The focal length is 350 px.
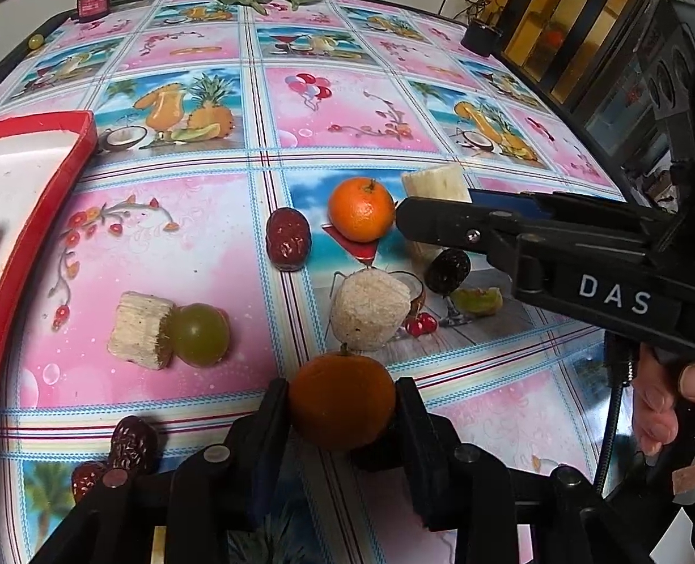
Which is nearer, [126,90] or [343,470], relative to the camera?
[343,470]

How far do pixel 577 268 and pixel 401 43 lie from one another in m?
0.471

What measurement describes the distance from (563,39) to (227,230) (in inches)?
63.72

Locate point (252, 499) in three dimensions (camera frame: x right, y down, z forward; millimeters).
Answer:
(-21, 47, 63)

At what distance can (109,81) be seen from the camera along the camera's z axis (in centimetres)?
22.5

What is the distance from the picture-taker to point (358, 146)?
0.231 m

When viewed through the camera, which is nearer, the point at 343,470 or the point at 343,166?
the point at 343,470

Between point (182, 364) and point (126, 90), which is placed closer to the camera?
point (182, 364)

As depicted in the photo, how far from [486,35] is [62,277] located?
0.662 metres

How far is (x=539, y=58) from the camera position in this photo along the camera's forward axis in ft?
3.577

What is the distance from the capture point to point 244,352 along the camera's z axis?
0.454ft

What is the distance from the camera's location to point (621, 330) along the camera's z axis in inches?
2.63

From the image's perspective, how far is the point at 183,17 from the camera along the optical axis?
339 mm

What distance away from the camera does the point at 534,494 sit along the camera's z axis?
0.208 ft

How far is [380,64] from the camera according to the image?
0.331 m

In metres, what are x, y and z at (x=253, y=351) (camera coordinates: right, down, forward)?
(-0.039, 0.029, 0.140)

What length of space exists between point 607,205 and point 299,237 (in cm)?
14.8

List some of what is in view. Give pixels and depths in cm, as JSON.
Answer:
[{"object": "orange", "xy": [342, 401], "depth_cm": 10.1}, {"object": "bench", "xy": [358, 114], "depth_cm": 25.7}]
